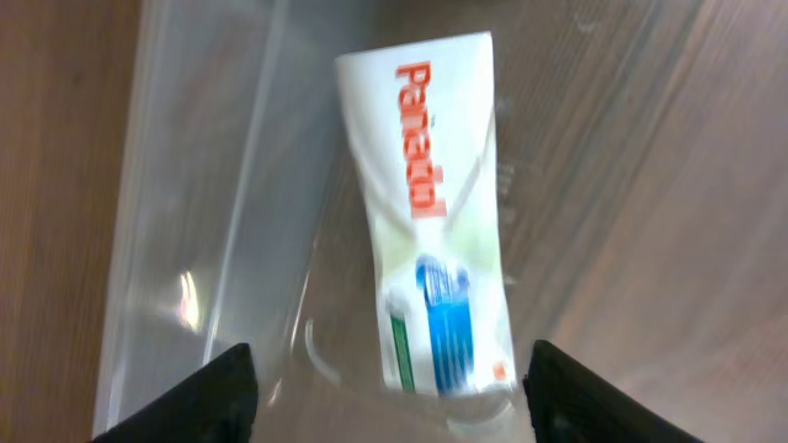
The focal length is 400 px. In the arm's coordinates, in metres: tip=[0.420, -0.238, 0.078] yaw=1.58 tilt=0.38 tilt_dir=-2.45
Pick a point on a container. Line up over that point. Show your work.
Container: at (241, 257)
Spot straight below the gripper: (423, 300)
Gap right in the picture ≈ -0.095 m
Gap up in the picture ≈ 0.000 m
Picture right, in the arm's axes = (cos(yaw), sin(yaw)) = (cos(1.58), sin(1.58)) = (-0.009, 1.000)
Picture up, in the arm's axes = (-sin(yaw), cos(yaw)) = (-1.000, -0.009)
Move = gap right × picture right + gap up × picture up = -0.095 × (-0.009, 1.000) + 0.000 × (-1.000, -0.009) = (0.001, -0.095) m
Goal = tip + move = (0.420, -0.238) + (0.001, -0.095) = (0.421, -0.333) m
Length of the move = √(0.001² + (-0.095)²) = 0.095 m
Lined up to begin with (within 0.02 m)? 0.095 ≥ 0.02, so no
